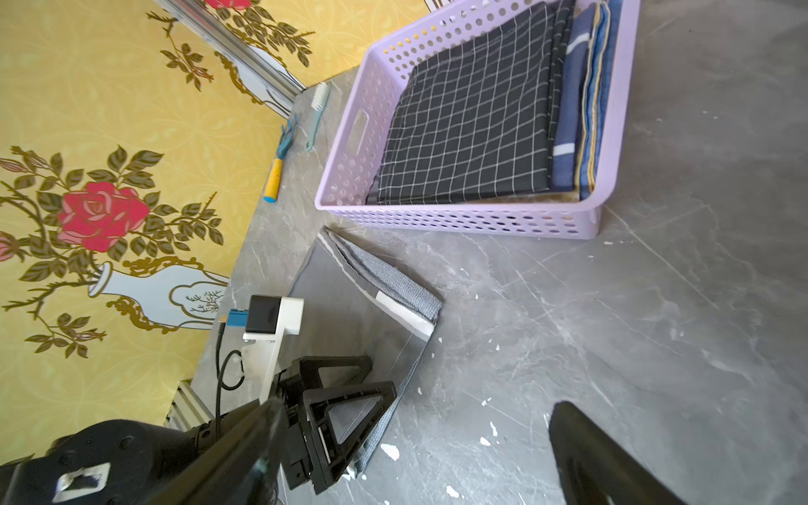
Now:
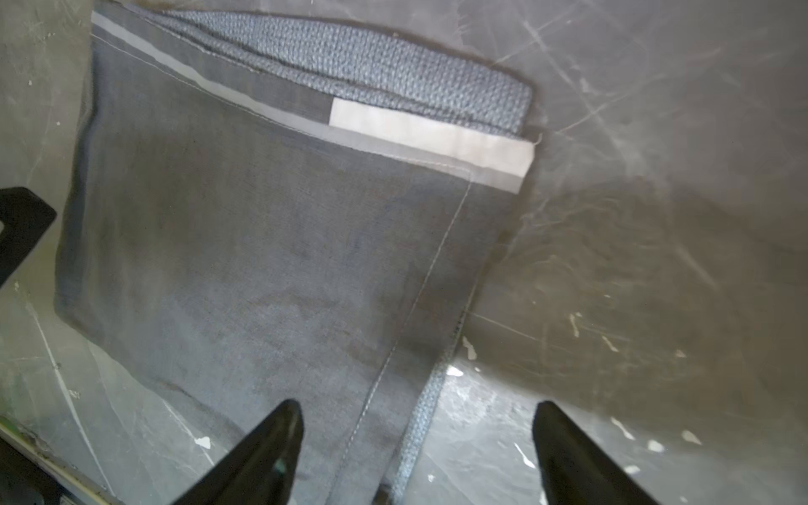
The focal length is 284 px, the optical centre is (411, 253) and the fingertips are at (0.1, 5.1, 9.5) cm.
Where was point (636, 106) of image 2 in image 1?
[565, 312]
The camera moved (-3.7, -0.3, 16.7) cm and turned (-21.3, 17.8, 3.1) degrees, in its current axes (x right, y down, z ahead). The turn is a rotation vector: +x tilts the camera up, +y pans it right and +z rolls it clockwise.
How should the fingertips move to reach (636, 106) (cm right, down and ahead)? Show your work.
Match in image 1: (565, 312)
Lens distortion: small
Corrected for the turn = (565, 312) rotated by (21.3, -17.8, -3.1) degrees = (463, 198)
Shift in x = 463 − 636 = -173 px
Pixels from centre = 463 − 411 = 52 px
Depth = (focal length × move right − pixels from centre × move ahead) ÷ shift = (284 × (-3.7) − 52 × 16.7) ÷ (-173) = (-1050.8 − 868.4) ÷ (-173) = -1919.2 ÷ (-173) = 11.1 cm
Right of the camera ≈ 8.8 cm
Down from the camera ≈ -5.4 cm
Offset = (right, down, depth) − fingertips = (8.8, -5.4, 11.1) − (0.1, 5.1, 9.5) = (8.7, -10.5, 1.6) cm
Between the fingers? no
